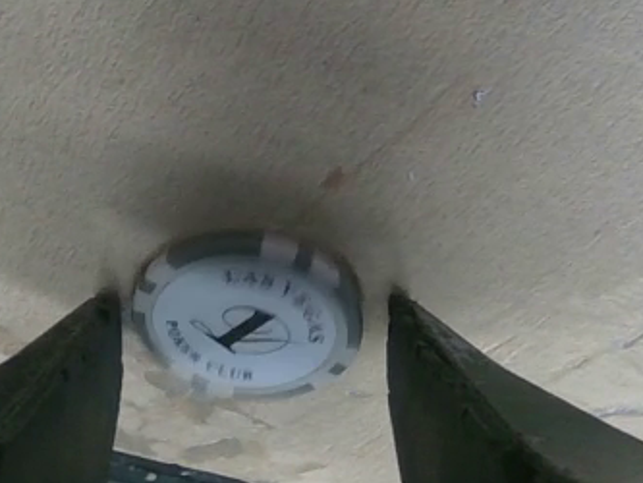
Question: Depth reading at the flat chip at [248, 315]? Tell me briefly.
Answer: 14.5 cm, roughly.

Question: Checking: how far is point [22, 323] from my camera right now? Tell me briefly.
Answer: 15.2 cm from the camera.

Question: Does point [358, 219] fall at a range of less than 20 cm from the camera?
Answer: yes

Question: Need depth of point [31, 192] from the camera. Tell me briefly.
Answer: The camera is 12.8 cm from point [31, 192].

